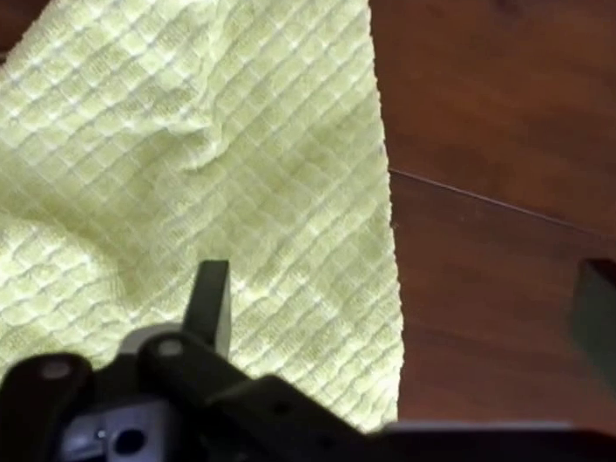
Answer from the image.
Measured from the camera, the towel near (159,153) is 254 mm away.
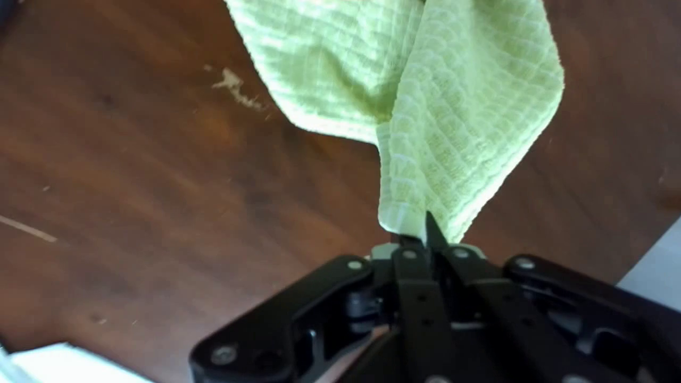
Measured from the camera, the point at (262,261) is 341 mm away.
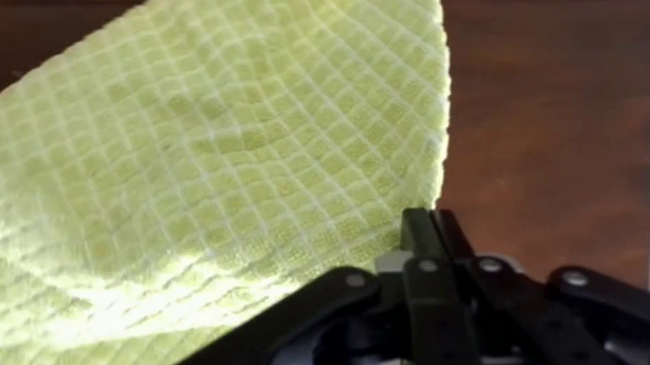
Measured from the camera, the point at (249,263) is 179 mm away.
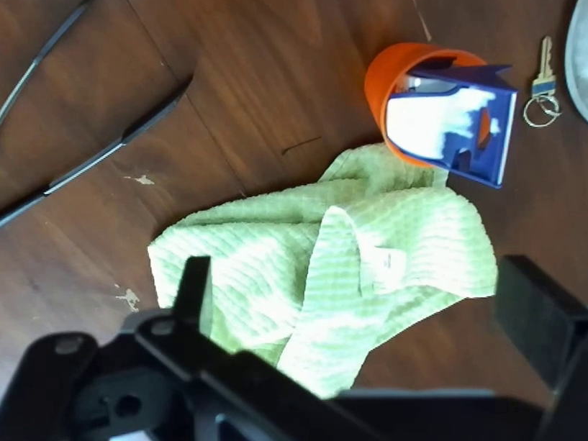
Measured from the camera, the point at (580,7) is 408 mm away.
